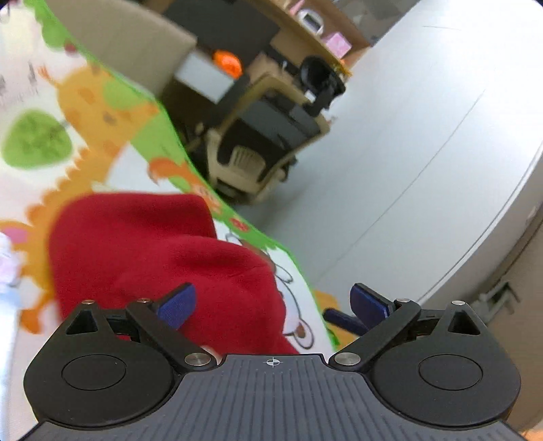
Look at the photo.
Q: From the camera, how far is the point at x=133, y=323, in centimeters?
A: approx. 7.8 cm
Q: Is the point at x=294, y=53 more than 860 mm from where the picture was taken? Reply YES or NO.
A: YES
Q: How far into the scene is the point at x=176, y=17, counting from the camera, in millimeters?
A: approx. 1050 mm
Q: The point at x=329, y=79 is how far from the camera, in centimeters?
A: approx. 88.4 cm
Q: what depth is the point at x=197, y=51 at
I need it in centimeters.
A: approx. 104.4 cm
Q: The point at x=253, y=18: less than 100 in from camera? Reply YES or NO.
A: YES
